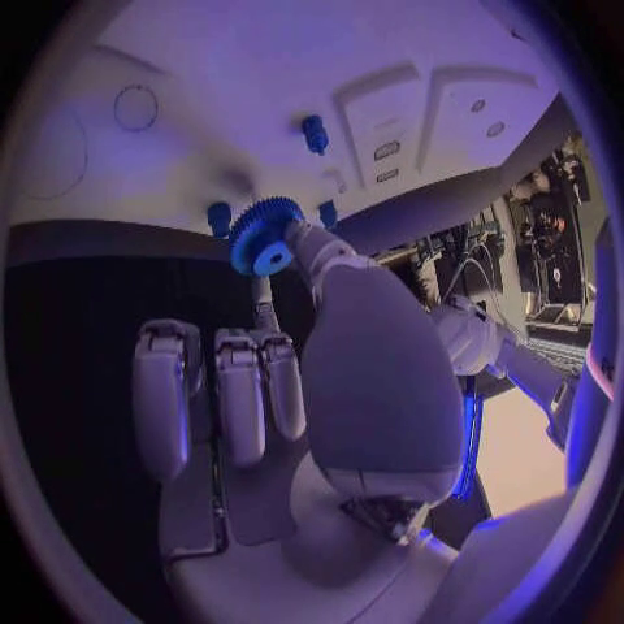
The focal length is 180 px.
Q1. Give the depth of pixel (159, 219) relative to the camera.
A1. 4.3 in.

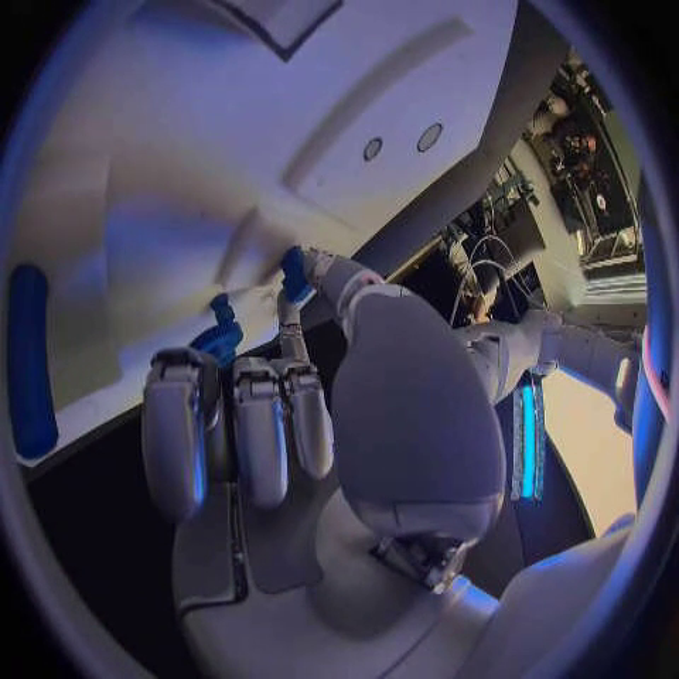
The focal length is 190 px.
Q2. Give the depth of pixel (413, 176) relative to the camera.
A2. 5.2 in.

